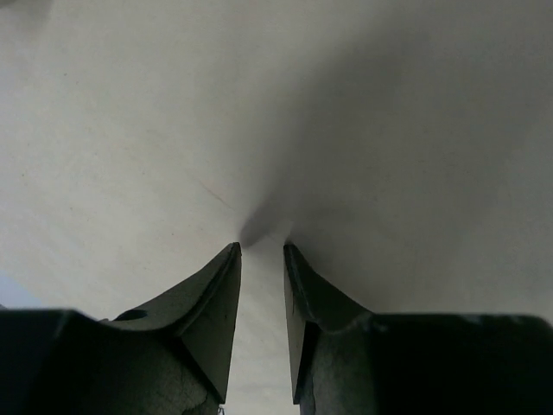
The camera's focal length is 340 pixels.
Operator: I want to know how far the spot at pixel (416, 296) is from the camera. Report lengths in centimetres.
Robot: 13.7 cm.
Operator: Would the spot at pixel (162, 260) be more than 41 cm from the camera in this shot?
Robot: No.
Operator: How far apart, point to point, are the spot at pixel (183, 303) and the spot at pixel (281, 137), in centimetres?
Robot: 6.1 cm.
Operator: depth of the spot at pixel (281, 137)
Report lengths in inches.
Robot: 4.4 in.
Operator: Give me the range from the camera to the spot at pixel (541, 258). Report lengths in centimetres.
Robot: 10.8 cm.
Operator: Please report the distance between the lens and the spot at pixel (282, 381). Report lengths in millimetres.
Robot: 226 mm.
